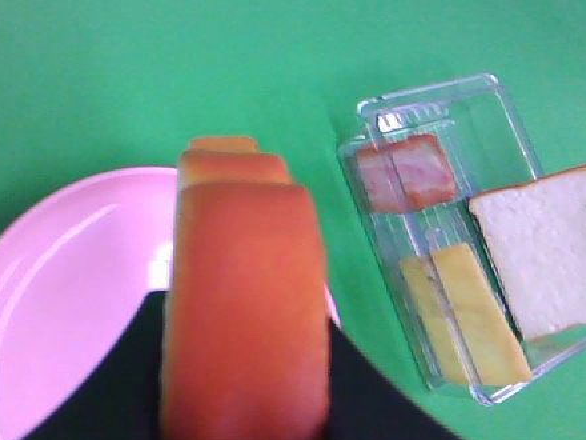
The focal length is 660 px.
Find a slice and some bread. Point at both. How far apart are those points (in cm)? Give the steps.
Slice: at (244, 406), depth ≈ 7.5 cm
Bread: at (569, 235), depth ≈ 44.0 cm
Gap in the image plane ≈ 22.7 cm
Depth gap = 44.0 - 7.5 = 36.5 cm
Distance = √(gap in the image plane² + depth gap²) = √(22.7² + 36.5²) = 43.0 cm
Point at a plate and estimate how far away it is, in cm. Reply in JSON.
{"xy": [55, 292], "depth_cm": 32.8}
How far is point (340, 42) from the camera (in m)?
0.490
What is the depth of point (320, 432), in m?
0.077
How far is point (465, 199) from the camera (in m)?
0.495
